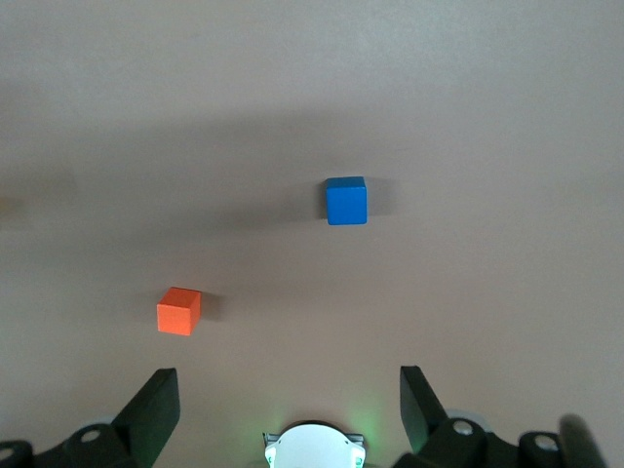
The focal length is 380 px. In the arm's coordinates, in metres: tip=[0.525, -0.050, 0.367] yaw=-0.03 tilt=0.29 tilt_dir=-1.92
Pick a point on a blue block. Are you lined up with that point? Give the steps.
Blue block: pixel (345, 192)
Where the gripper would land: (328, 173)
Error right in the picture ≈ 0.023 m
Error up in the picture ≈ -0.012 m
Picture right, in the arm's axes = (cos(yaw), sin(yaw)) = (cos(-0.03), sin(-0.03)) = (1.000, -0.030)
Picture up, in the arm's axes = (-sin(yaw), cos(yaw)) = (0.030, 1.000)
Move = error right × picture right + error up × picture up = 0.023 × (1.000, -0.030) + (-0.012) × (0.030, 1.000) = (0.023, -0.013) m
New position = tip + move = (0.525, -0.050) + (0.023, -0.013) = (0.548, -0.063) m
Distance to move = √(0.023² + (-0.013)²) = 0.026 m
Lined up (within 0.02 m)? 0.026 ≥ 0.02, so no
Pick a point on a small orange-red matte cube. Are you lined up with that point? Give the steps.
Small orange-red matte cube: pixel (178, 309)
Where the gripper would land: (328, 173)
Error right in the picture ≈ -0.214 m
Error up in the picture ≈ -0.189 m
Picture right, in the arm's axes = (cos(yaw), sin(yaw)) = (cos(-0.03), sin(-0.03)) = (1.000, -0.030)
Picture up, in the arm's axes = (-sin(yaw), cos(yaw)) = (0.030, 1.000)
Move = error right × picture right + error up × picture up = -0.214 × (1.000, -0.030) + (-0.189) × (0.030, 1.000) = (-0.220, -0.183) m
New position = tip + move = (0.525, -0.050) + (-0.220, -0.183) = (0.305, -0.233) m
Distance to move = √((-0.220)² + (-0.183)²) = 0.286 m
Lined up (within 0.02 m)? 0.286 ≥ 0.02, so no
